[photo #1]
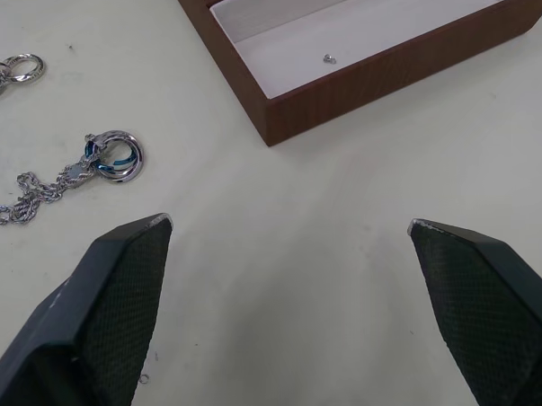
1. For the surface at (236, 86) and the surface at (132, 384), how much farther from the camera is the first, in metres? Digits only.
0.080
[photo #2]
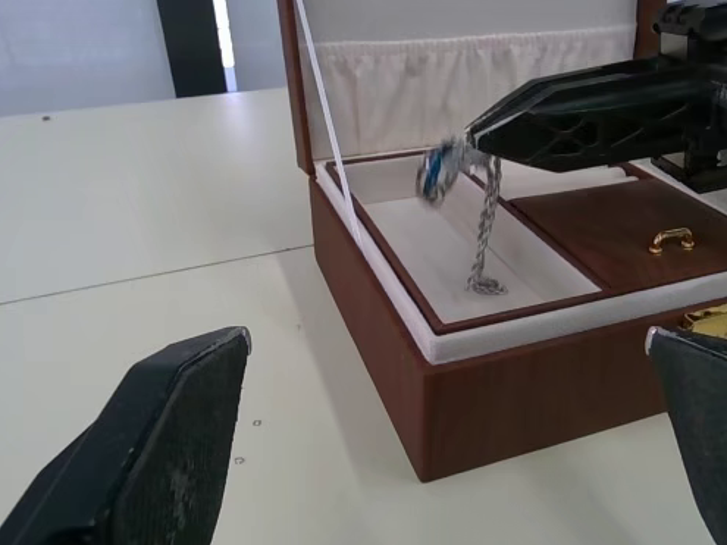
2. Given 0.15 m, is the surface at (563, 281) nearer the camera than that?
no
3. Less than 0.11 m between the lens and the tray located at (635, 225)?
no
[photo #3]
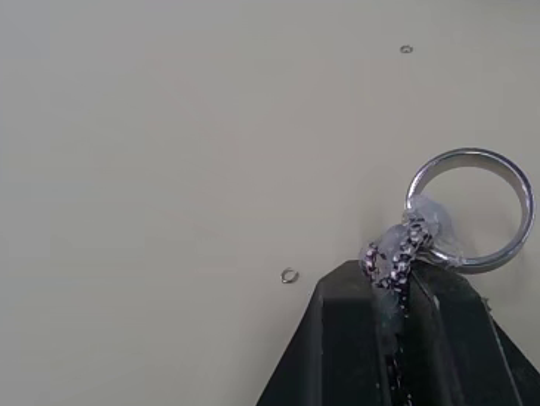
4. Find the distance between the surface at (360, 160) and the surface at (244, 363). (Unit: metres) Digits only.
0.051
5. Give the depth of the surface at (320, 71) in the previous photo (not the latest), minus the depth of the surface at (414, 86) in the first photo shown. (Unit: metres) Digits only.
0.153
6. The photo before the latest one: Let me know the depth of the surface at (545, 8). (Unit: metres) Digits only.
0.339
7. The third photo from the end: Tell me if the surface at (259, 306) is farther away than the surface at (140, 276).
yes
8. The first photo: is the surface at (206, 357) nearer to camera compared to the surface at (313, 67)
yes
